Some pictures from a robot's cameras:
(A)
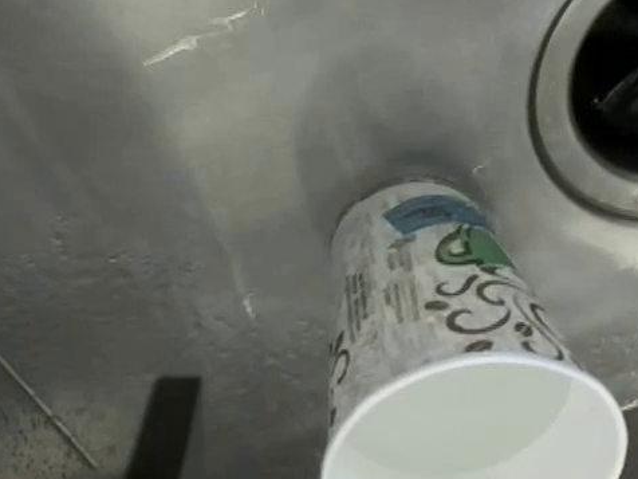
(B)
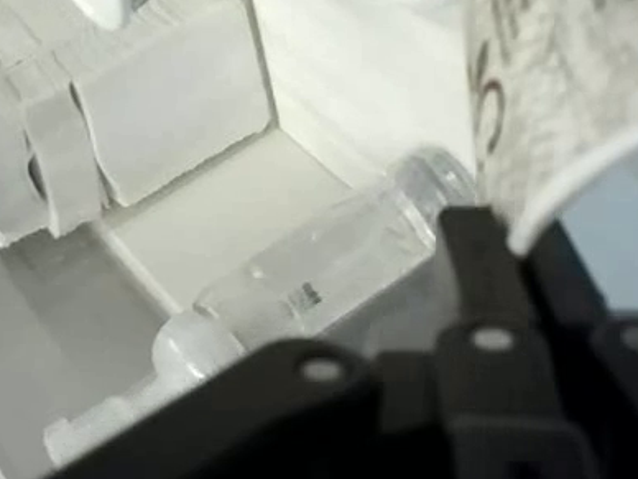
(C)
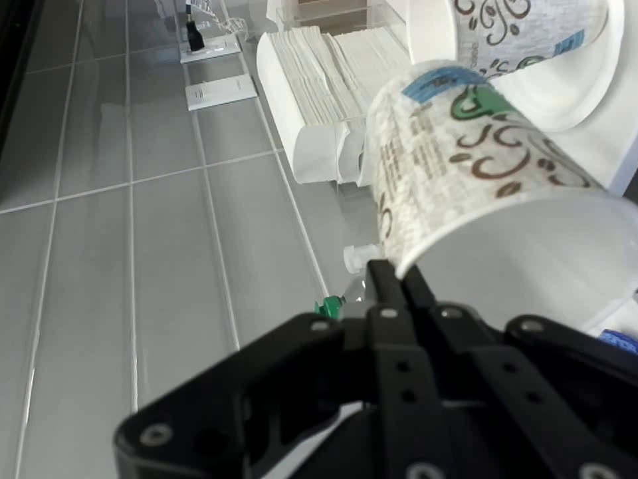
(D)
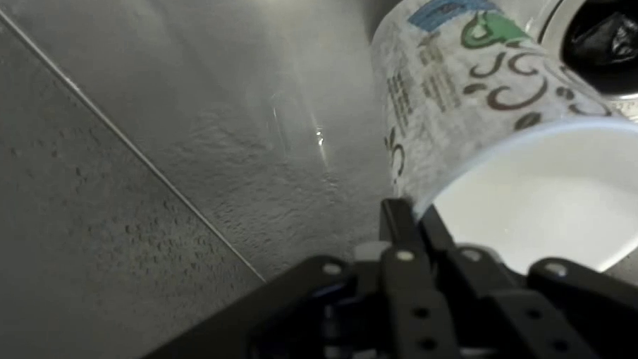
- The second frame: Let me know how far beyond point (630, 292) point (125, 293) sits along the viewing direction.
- about 346 millimeters
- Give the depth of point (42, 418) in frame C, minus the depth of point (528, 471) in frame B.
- 333 millimeters
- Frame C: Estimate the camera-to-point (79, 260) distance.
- about 555 millimeters
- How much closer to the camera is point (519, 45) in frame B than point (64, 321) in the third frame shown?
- 329 millimeters
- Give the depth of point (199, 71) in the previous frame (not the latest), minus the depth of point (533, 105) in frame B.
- 661 millimeters
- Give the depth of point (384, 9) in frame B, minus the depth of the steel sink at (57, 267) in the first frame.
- 76 millimeters
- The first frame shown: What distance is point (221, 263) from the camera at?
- about 366 millimeters
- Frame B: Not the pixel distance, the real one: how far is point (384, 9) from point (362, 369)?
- about 329 millimeters
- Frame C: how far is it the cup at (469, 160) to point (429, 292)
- about 45 millimeters
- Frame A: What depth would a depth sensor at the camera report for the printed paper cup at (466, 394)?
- about 278 millimeters
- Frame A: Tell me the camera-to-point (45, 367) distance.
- about 385 millimeters
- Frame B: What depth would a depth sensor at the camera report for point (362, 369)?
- about 124 millimeters
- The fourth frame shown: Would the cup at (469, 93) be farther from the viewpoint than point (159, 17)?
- no
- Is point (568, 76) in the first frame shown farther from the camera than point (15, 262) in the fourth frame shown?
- yes
